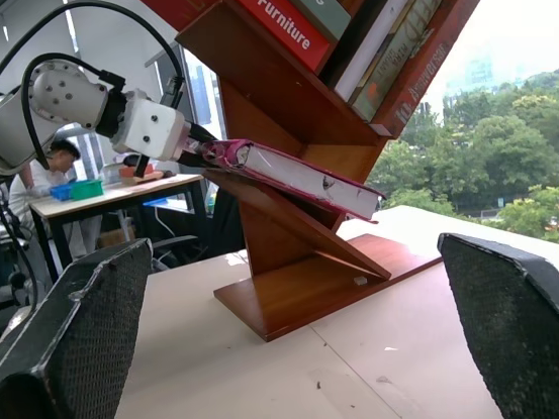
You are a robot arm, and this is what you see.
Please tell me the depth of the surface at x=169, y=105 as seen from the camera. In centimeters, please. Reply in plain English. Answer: The estimated depth of the surface at x=169, y=105 from the camera is 39.0 centimetres.
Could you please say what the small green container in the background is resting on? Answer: A table
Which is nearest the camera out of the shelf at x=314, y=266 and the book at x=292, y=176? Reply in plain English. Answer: Between the book at x=292, y=176 and the shelf at x=314, y=266, the nearer to the camera turns out to be the book.
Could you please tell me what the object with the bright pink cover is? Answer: A book
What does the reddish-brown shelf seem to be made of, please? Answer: Wood
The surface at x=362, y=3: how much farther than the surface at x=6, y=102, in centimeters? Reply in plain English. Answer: The extra depth of the surface at x=362, y=3 over the surface at x=6, y=102 is 10.4 centimetres.
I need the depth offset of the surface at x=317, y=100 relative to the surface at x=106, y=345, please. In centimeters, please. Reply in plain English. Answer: Along the depth axis, the surface at x=317, y=100 lies beyond the surface at x=106, y=345 by 38.1 centimetres.
